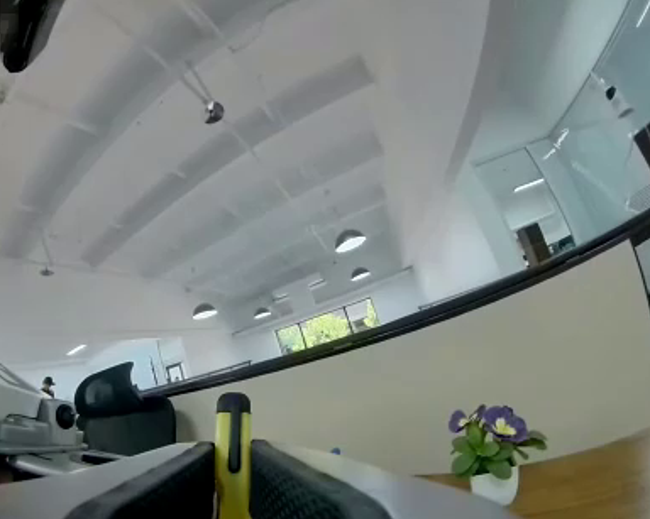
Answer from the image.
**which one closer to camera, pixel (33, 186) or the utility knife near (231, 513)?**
The utility knife near (231, 513)

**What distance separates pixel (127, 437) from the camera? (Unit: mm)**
522 millimeters

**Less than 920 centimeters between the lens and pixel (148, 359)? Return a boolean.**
True

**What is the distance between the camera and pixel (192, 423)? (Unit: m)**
0.63 meters

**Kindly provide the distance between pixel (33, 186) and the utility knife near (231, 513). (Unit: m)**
3.69 meters

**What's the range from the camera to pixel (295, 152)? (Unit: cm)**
372 centimeters

